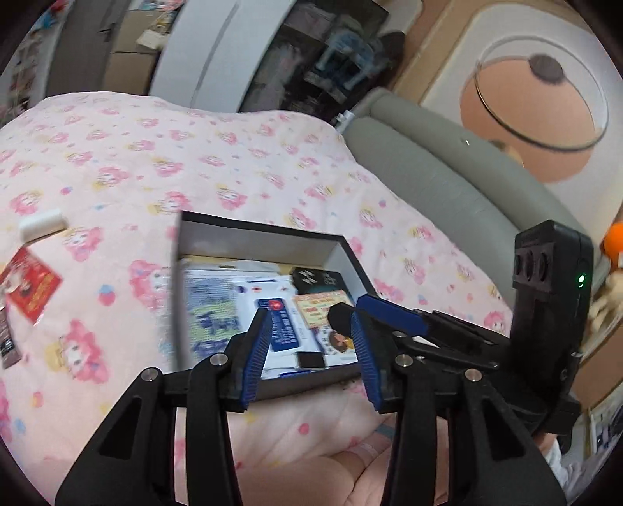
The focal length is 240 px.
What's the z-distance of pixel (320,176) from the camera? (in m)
0.782 metres.
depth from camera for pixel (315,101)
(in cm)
179.0 centimetres.
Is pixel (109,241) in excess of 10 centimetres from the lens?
Yes.
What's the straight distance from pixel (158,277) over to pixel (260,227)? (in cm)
17.6 centimetres.
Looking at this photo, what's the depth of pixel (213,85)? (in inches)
54.5 inches.
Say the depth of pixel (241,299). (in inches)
11.7 inches.
